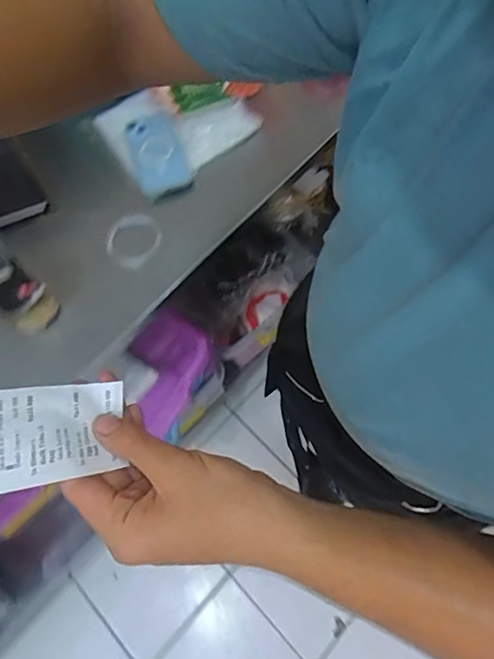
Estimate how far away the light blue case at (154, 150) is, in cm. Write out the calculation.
Opposite edges: (143, 117), (171, 194)
Real span ≈ 13.5 cm
Span in pixels = √((171 − 143)² + (194 − 117)²) = 82 px
Focal length ≈ 460 px
Depth = focal length × real span ÷ span in pixels = 460 × 13.5 ÷ 82 = 75.7 cm
